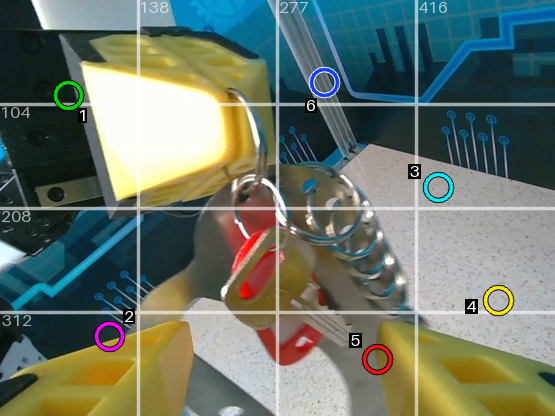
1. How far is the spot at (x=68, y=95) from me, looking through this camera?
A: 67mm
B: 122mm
B
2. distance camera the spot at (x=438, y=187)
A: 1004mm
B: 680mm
B
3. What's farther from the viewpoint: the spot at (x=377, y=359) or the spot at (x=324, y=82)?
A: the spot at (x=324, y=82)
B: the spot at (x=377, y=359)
A
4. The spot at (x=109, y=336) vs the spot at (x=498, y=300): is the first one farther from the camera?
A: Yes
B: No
A
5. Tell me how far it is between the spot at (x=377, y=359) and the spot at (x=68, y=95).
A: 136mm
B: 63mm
A
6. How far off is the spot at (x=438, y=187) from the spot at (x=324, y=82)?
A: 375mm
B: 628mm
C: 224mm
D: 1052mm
A
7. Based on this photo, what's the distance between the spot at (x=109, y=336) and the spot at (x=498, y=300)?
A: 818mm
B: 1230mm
A
